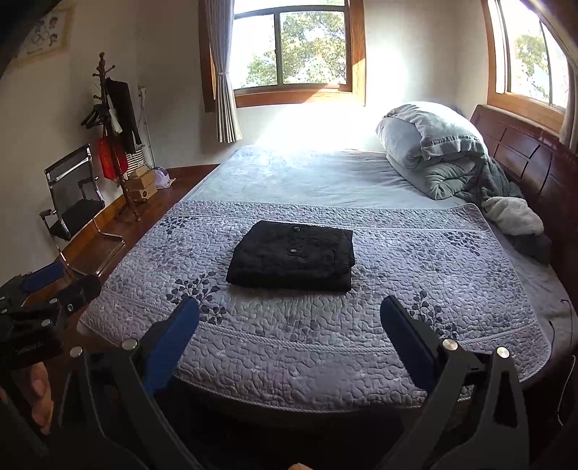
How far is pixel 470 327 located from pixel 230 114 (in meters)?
2.341

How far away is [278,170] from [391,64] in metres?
1.678

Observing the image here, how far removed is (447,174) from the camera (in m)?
0.931

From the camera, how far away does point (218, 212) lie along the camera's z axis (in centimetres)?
92.7

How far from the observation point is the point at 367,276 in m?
0.600

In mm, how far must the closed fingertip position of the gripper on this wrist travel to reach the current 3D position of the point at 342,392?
370

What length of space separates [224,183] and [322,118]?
4.433 ft

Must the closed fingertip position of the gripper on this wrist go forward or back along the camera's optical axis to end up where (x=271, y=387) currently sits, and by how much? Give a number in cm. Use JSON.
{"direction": "forward", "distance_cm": 24.3}

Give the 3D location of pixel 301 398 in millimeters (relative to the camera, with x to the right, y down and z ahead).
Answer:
(22, 322, 355)

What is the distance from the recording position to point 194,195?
109.3 centimetres

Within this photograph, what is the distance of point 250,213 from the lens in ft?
3.011

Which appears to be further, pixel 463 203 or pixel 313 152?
pixel 313 152

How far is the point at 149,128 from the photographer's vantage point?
6.903ft

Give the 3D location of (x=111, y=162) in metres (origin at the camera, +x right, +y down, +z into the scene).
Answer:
(-1.743, -0.718, 1.537)

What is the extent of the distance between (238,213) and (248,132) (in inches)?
63.23

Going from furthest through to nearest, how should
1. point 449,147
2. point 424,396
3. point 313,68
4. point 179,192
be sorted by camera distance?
1. point 179,192
2. point 313,68
3. point 449,147
4. point 424,396

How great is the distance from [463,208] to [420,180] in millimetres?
289

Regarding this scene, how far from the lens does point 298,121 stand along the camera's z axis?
2015 mm

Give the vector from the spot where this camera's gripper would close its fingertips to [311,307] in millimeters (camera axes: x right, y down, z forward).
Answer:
(50, 139, 398)

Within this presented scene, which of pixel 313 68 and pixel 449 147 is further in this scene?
pixel 313 68

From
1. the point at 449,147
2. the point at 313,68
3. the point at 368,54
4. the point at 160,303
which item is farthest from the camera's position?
the point at 313,68

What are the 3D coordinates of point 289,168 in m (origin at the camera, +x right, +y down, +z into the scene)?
(-0.005, -0.422, 1.337)

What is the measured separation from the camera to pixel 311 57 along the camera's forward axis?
65.92 inches

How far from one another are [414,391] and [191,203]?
112.1 cm

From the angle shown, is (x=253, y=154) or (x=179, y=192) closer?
(x=253, y=154)

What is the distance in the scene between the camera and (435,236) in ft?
2.356

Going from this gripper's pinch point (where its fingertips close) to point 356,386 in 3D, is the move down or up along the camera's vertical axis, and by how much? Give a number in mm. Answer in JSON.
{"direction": "down", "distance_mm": 267}
